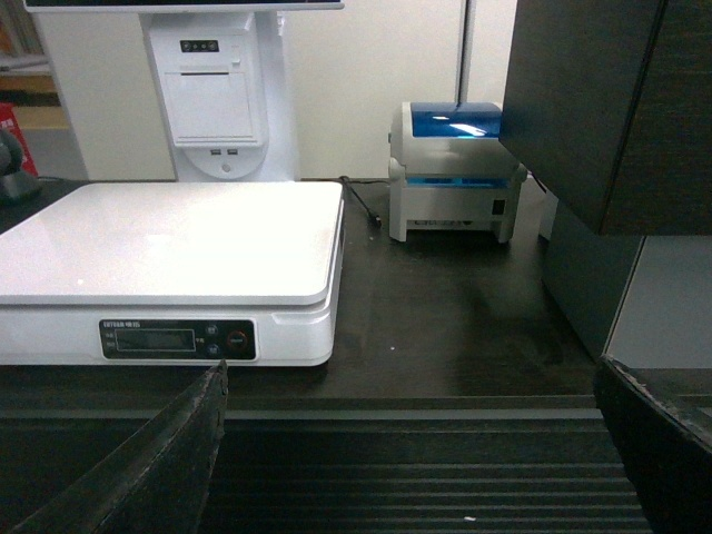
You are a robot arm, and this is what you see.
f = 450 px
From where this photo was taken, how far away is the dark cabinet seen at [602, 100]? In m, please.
Approx. 0.282 metres
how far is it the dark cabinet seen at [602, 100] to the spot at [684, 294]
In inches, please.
Approx. 7.1 inches
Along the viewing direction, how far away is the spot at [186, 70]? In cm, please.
Approx. 57.5 centimetres
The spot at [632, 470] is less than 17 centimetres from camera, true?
Yes
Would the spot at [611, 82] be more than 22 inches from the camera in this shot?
No
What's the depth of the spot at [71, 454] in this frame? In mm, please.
Approx. 390 millimetres
